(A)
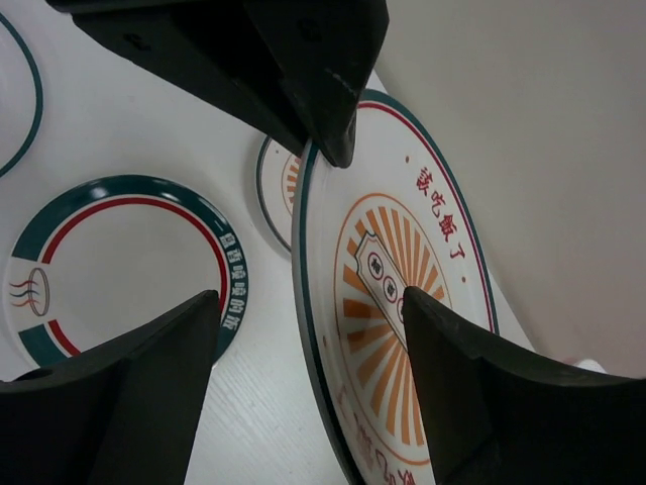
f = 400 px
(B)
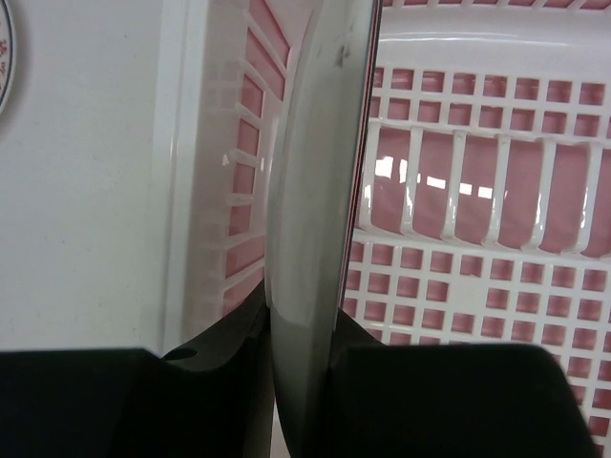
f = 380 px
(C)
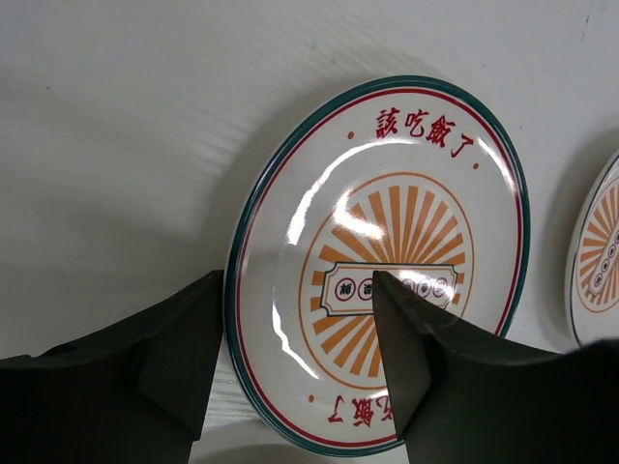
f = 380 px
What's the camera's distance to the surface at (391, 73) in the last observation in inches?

6.8 in

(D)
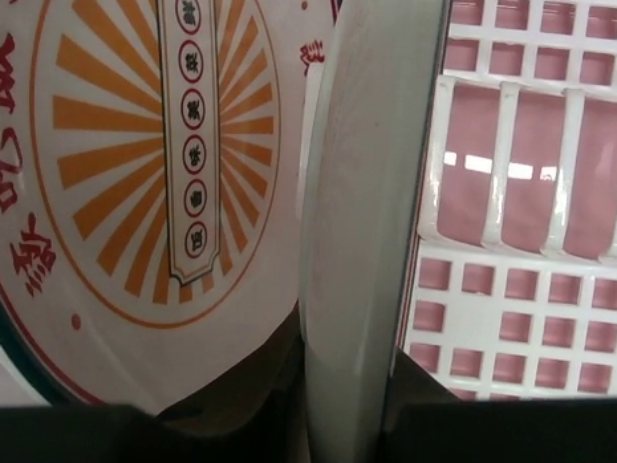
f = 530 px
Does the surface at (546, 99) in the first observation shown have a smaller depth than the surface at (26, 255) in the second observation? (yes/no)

no

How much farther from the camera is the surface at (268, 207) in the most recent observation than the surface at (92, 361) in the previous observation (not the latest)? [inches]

5.3 in

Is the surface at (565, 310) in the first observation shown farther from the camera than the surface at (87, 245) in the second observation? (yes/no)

yes

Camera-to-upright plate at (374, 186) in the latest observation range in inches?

2.9 in

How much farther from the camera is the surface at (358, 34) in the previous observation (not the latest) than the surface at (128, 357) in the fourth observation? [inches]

1.3 in

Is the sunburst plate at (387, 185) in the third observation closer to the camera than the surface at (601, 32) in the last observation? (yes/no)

yes

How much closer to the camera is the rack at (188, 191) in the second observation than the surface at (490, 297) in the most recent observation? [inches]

3.9 in

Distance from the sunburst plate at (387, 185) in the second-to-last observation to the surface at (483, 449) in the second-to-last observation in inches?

5.2 in

